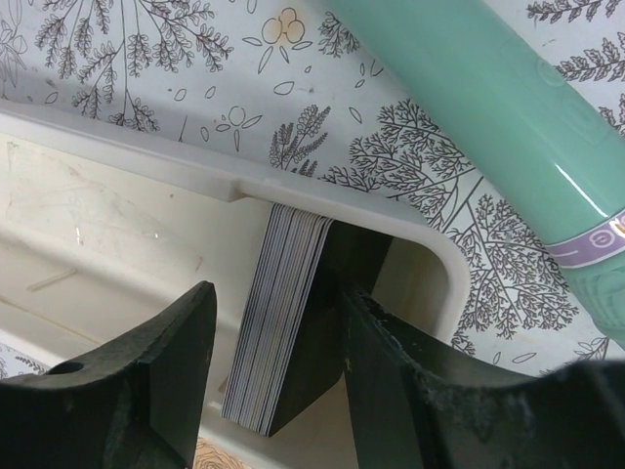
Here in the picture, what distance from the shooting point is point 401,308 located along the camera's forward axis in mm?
168

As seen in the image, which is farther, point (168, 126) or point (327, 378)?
point (168, 126)

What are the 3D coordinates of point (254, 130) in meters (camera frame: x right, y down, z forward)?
(-0.025, -0.045, 0.180)

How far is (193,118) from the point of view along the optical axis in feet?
0.611

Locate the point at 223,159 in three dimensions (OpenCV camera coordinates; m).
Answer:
(-0.035, -0.029, 0.160)

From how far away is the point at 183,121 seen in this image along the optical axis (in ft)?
0.617

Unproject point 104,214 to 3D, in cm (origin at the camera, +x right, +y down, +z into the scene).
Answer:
(-10.7, -1.0, 20.7)

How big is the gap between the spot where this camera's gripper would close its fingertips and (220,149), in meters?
0.075

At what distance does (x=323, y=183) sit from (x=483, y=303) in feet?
0.261

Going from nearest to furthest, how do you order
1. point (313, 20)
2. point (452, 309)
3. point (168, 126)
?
point (452, 309) < point (313, 20) < point (168, 126)

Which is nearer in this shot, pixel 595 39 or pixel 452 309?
pixel 452 309

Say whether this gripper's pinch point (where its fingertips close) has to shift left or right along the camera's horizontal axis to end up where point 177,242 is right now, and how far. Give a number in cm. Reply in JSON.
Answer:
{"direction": "left", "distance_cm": 5.2}

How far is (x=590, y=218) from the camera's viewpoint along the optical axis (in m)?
0.122

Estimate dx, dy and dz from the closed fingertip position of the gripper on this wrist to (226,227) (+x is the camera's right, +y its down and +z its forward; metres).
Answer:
(-0.027, -0.023, 0.044)

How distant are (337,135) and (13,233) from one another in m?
0.194

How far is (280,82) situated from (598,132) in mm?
110

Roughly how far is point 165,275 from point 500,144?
0.513 ft

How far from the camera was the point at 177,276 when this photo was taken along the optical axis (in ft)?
0.668

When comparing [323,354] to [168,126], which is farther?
[168,126]

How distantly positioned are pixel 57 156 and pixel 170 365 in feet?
0.565

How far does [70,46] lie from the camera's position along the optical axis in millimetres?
194

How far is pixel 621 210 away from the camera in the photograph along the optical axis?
119mm

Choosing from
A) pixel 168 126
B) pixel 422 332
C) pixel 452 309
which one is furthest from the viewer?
pixel 168 126

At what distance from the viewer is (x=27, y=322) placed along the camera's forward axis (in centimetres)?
17.0

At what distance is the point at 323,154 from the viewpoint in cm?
17.5

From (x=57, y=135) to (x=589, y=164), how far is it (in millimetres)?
163

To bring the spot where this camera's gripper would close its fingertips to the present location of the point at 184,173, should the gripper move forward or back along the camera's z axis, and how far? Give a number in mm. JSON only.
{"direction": "back", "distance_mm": 22}
